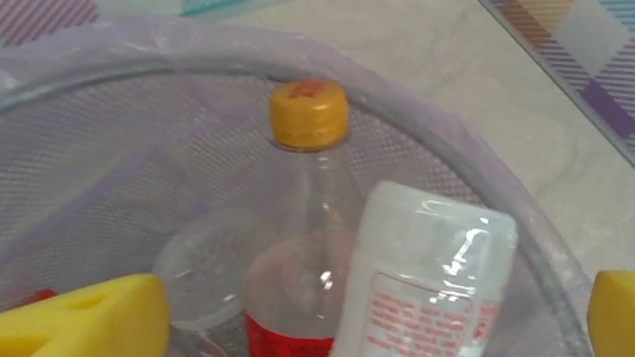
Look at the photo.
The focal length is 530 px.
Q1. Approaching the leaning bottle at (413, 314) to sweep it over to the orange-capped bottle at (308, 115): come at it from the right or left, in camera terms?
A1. right

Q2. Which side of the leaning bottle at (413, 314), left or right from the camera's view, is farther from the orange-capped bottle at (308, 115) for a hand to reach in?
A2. right

